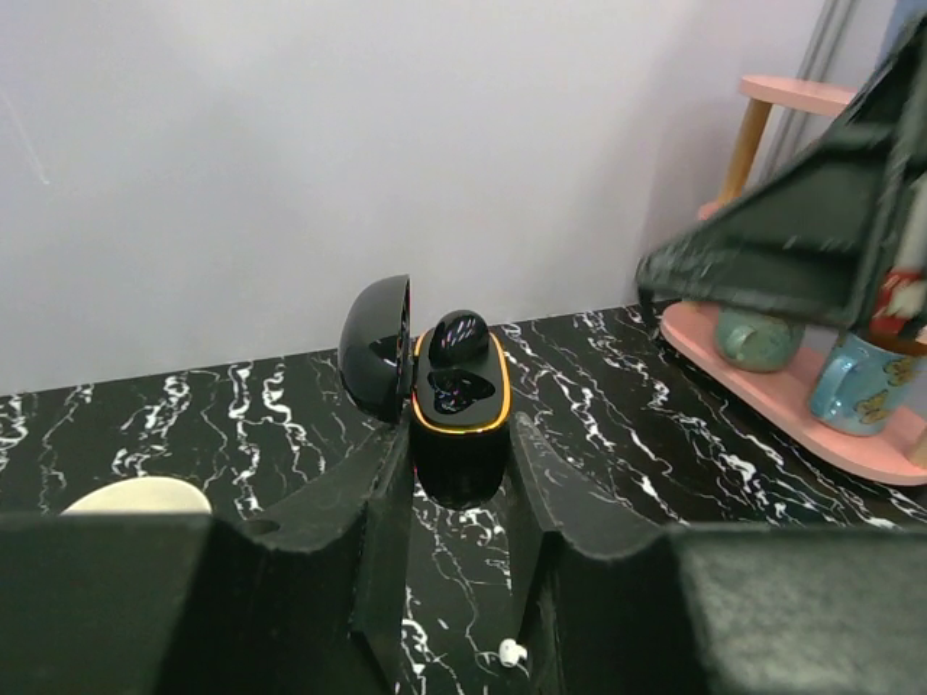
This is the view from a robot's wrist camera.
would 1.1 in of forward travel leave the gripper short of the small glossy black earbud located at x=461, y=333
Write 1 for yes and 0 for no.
0
